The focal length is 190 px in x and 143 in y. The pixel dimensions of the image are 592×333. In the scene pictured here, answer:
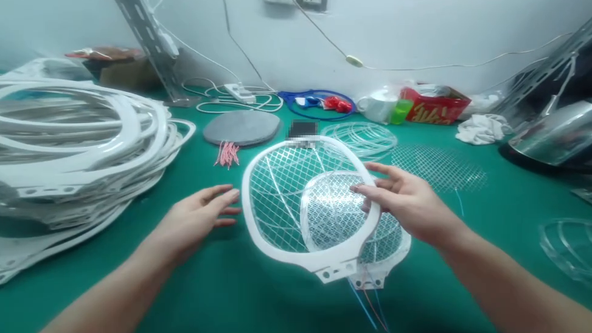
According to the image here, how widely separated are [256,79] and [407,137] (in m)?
0.602

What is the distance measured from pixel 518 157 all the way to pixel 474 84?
351 mm

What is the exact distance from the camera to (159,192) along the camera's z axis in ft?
1.231

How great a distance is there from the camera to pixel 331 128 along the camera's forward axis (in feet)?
1.737

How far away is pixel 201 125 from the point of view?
0.530m

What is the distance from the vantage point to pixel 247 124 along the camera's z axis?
0.529 metres

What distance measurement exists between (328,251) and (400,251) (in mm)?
143

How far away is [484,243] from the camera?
155 mm

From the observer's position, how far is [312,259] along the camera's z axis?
217 mm

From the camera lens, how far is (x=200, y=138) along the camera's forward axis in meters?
0.488

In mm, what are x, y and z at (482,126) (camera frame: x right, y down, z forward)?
(618, -172, 527)

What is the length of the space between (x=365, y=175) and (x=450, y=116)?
631mm

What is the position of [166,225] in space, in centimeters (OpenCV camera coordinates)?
(-12.4, 7.4, 22.2)

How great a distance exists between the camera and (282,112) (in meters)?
0.625

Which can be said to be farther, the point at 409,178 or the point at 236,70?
the point at 236,70

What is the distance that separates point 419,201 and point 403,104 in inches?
20.97

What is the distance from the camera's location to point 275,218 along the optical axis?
10.40 inches

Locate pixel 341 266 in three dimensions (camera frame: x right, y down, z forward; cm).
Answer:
(4.8, 13.3, 20.4)

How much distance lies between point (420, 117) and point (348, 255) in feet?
2.108
